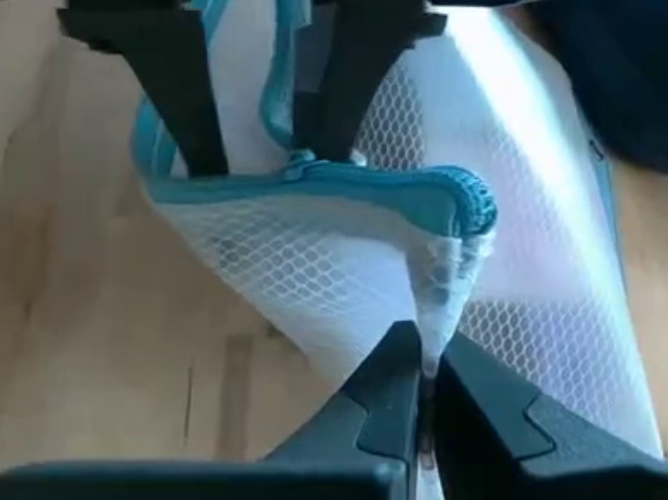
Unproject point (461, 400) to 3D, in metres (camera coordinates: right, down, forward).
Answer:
(0.018, 0.021, 0.075)

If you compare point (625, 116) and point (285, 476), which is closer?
point (285, 476)

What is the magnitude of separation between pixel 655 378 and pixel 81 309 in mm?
250

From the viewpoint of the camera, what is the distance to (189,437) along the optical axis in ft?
0.592

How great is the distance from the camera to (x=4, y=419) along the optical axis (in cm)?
16.7

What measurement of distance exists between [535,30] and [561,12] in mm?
21

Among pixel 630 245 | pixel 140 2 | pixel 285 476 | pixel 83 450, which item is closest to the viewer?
pixel 285 476

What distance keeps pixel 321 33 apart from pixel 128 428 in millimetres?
130

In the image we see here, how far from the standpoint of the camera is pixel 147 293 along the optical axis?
198 millimetres

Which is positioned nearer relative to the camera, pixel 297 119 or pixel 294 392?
pixel 297 119

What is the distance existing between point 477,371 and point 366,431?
24 mm

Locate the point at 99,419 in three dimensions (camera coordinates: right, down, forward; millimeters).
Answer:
(-71, 52, 175)

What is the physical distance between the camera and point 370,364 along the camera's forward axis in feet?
0.272

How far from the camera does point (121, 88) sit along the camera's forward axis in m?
0.234

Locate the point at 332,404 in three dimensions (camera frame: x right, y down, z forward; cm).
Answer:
(0.0, 2.0, 7.1)

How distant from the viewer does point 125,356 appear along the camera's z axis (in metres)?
0.186

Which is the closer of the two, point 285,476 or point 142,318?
point 285,476

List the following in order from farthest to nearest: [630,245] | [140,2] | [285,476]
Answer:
[630,245] > [140,2] > [285,476]

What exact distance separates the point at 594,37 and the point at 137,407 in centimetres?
32.2

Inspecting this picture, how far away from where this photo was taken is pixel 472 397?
7.2 centimetres

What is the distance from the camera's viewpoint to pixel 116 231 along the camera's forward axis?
0.205 metres

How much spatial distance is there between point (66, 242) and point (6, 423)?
2.41 inches

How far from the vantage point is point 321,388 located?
202 mm
